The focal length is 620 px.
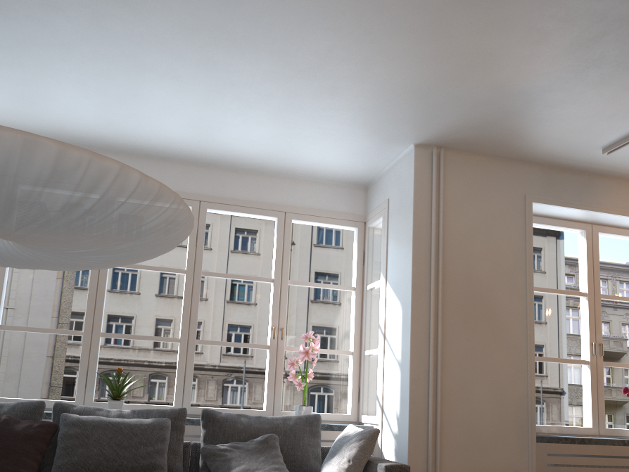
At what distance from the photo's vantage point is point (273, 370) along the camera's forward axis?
4756 mm

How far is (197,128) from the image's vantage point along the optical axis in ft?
14.4

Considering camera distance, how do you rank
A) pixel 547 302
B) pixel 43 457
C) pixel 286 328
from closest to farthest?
pixel 43 457, pixel 547 302, pixel 286 328

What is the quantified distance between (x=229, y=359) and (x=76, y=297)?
51.2 ft

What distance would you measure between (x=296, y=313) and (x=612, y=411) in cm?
2845

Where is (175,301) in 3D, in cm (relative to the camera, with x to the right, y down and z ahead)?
(-1311, 618, 5832)

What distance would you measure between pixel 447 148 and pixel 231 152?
160 centimetres

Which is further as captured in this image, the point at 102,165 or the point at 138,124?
the point at 138,124

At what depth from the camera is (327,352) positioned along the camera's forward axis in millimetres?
4919

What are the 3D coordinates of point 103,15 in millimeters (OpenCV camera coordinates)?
(-1047, -1089, 3173)

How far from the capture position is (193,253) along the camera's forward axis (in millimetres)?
4810

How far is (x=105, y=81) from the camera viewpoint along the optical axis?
382 centimetres

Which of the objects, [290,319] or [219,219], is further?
[219,219]

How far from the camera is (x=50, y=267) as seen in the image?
8.40 ft

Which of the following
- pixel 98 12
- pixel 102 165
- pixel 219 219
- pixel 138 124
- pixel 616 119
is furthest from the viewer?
pixel 219 219

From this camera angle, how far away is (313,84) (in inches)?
147

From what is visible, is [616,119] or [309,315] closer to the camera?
[616,119]

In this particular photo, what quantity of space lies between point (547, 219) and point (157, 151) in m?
3.07

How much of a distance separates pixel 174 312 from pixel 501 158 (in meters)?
55.9

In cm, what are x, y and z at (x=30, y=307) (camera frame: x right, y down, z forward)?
(-2592, 648, 5629)

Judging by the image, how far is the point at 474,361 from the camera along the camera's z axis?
13.8ft

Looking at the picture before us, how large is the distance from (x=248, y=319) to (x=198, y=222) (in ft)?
176

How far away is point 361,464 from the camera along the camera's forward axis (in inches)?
136
